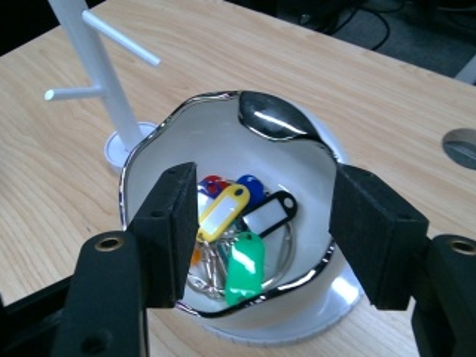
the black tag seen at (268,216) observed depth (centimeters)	21.2
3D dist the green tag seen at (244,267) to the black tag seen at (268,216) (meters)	0.039
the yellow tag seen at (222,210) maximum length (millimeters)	45
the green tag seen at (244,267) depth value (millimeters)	189
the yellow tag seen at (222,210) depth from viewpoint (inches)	8.4
